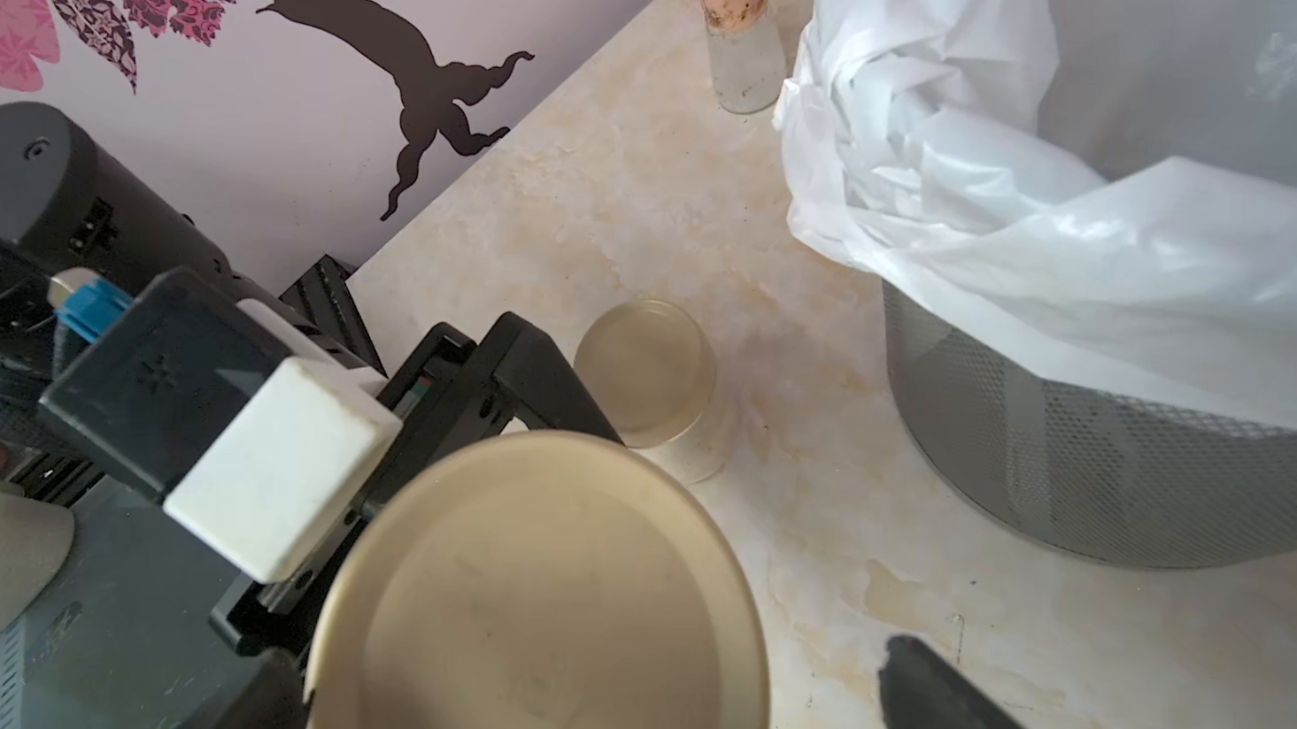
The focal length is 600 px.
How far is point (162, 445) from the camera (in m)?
0.096
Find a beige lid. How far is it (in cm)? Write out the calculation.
Pixel: (538, 664)
Opposite edges: (309, 661), (765, 661)
Size in the image = 765 - 309 = 456 px
Physical size ≈ 8.0 cm
Distance from the camera = focal length * physical size / size in the image = 600 * 8.0 / 456 = 10.5 cm
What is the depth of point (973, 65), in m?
0.153
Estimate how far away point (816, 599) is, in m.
0.360
